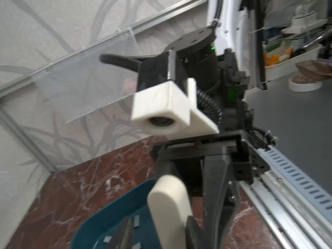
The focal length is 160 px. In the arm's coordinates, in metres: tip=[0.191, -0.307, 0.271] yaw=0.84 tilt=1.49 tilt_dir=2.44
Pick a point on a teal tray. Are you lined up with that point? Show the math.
Teal tray: at (91, 229)
Where the gripper would land if it went straight down: (164, 238)
Error right in the picture ≈ -0.252 m
Error up in the picture ≈ 0.166 m
Picture right, in the arm's axes = (cos(yaw), sin(yaw)) = (cos(0.84), sin(0.84)) = (0.667, 0.745)
Picture up, in the arm's axes = (-sin(yaw), cos(yaw)) = (-0.745, 0.667)
Move = error right * picture right + error up * picture up = -0.252 * (0.667, 0.745) + 0.166 * (-0.745, 0.667) = (-0.292, -0.077) m
Goal = tip + move = (0.191, -0.307) + (-0.292, -0.077) = (-0.101, -0.384) m
Length of the move = sqrt((-0.292)^2 + (-0.077)^2) = 0.302 m
Lined up (within 0.02 m)? 0.302 >= 0.02, so no
